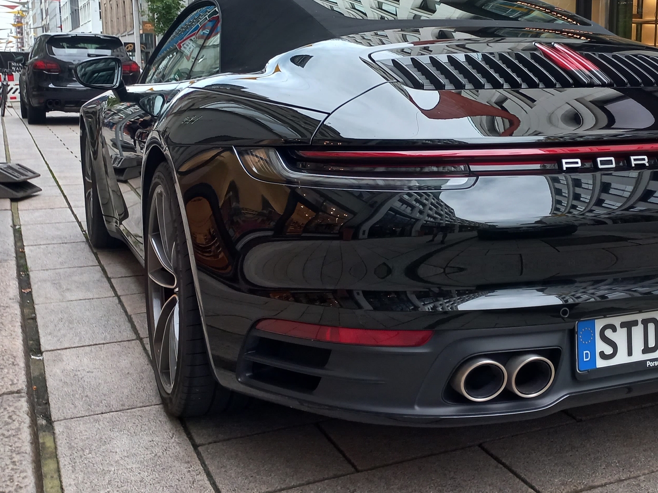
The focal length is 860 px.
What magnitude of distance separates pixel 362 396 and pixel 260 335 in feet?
0.96

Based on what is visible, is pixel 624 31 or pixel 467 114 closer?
pixel 467 114

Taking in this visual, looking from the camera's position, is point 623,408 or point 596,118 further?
point 623,408

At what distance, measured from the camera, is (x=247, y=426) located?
260 cm

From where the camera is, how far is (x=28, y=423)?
2.61 m

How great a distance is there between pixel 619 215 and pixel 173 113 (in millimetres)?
1458

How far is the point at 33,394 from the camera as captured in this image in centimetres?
292

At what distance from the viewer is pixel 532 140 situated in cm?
185

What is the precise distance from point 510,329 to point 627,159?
48 centimetres

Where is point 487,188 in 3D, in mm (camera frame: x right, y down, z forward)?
(336, -123, 1798)

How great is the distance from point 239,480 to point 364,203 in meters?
0.86

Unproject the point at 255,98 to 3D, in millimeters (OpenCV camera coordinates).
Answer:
(-187, -383, 2245)

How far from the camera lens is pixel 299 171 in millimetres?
1939

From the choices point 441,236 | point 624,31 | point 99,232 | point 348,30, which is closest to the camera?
point 441,236

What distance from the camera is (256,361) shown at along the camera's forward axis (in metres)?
2.08

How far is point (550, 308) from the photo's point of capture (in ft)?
6.00

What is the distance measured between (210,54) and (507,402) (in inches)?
69.9

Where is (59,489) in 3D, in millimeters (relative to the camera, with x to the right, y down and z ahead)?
(-662, 603, 2267)

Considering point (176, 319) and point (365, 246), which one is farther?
point (176, 319)

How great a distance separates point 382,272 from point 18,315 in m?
2.36

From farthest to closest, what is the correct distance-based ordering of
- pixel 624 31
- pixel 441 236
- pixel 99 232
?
1. pixel 624 31
2. pixel 99 232
3. pixel 441 236

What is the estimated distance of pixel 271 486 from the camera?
7.30 feet

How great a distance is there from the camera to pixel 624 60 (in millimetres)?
2278
